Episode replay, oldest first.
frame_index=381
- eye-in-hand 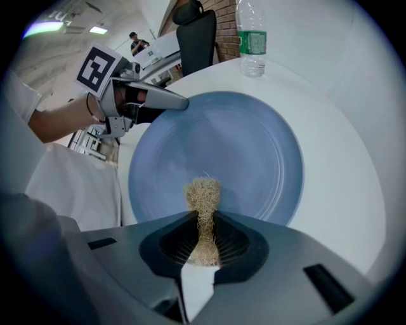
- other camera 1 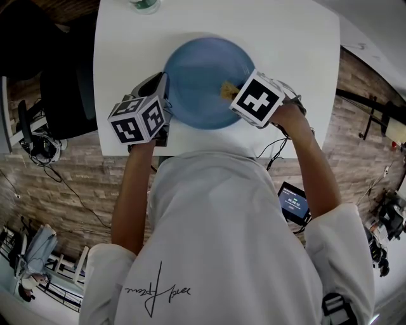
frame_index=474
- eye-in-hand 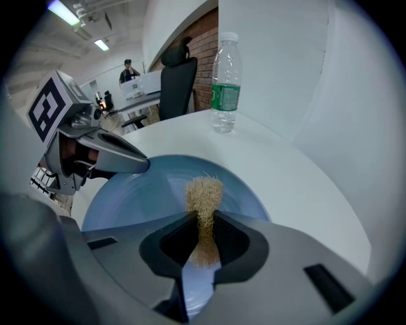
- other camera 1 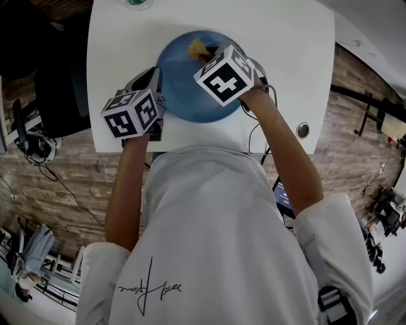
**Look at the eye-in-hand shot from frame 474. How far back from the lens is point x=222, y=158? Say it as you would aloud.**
Nineteen centimetres.

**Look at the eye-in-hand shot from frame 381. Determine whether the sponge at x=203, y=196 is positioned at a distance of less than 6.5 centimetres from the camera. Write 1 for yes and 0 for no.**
0

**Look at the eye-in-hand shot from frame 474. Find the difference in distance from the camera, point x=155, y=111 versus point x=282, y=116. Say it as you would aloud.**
Two hundred nineteen centimetres.

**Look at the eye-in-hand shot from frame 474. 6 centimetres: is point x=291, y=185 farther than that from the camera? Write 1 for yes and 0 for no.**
1

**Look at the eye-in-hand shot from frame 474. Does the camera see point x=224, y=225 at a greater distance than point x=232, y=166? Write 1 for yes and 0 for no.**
0

